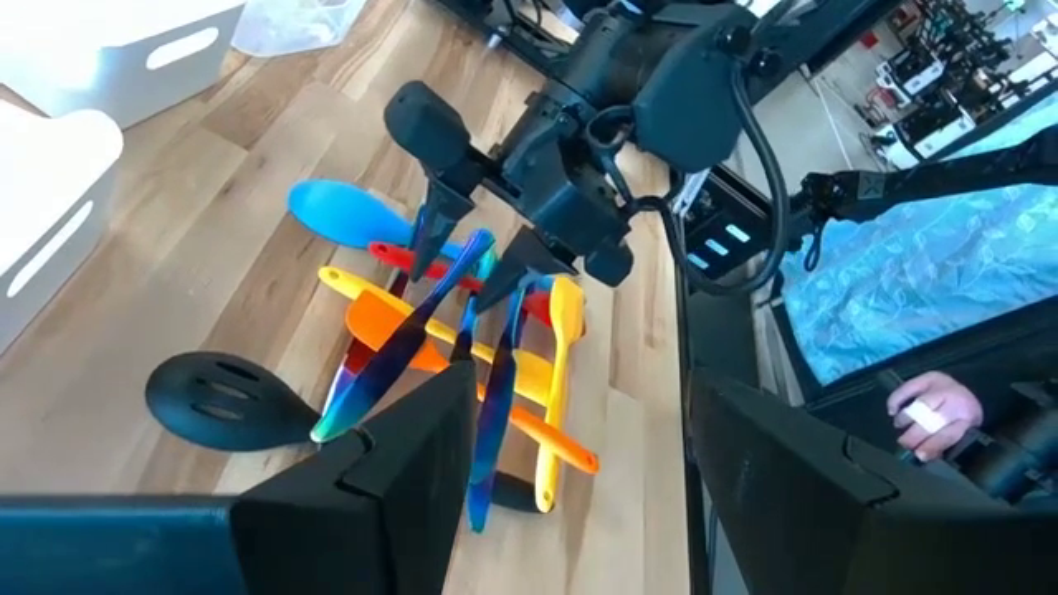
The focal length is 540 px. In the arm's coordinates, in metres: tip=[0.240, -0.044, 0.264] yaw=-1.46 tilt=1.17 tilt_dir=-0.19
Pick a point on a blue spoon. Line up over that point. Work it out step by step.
Blue spoon: pixel (349, 212)
Spot straight below the gripper: below the picture
Offset right in the picture ≈ -0.030 m
Offset up in the picture ≈ 0.274 m
Picture right, in the arm's axes = (cos(yaw), sin(yaw)) = (cos(-1.46), sin(-1.46)) = (0.111, -0.994)
Picture up, in the arm's axes = (-sin(yaw), cos(yaw)) = (0.994, 0.111)
Move = offset right × picture right + offset up × picture up = -0.030 × (0.111, -0.994) + 0.274 × (0.994, 0.111) = (0.269, 0.060) m
Goal = tip + move = (0.240, -0.044) + (0.269, 0.060) = (0.509, 0.016) m
Length of the move = √(0.269² + 0.060²) = 0.276 m
Lined up already (within 0.02 m)? 0.276 ≥ 0.02, so no
